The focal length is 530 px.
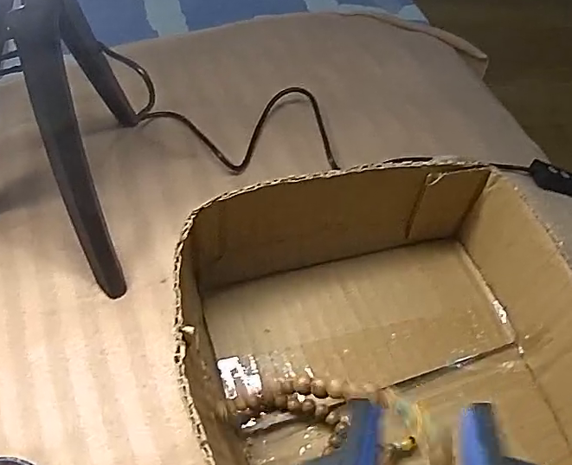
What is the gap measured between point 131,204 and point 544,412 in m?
0.26

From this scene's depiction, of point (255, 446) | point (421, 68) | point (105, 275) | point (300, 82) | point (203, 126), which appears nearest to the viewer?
point (255, 446)

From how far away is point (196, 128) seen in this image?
0.36 metres

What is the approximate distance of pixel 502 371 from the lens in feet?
0.83

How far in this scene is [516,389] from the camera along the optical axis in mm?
247

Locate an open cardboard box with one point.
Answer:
[186, 271]

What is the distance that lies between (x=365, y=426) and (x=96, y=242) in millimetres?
204

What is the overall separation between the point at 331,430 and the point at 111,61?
327 mm

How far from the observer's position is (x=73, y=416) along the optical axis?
0.767 ft

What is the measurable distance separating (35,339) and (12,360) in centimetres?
1.7

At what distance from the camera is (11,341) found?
0.836ft

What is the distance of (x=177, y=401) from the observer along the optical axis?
0.797ft

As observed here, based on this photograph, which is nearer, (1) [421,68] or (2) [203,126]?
(2) [203,126]

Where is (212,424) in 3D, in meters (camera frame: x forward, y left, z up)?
(0.189, 0.030, -0.070)

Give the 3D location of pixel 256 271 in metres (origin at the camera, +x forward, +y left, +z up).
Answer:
(0.274, 0.015, -0.020)

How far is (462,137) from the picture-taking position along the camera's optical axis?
37.6 cm

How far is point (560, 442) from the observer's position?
0.23m

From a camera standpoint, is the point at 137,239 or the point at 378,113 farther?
the point at 378,113
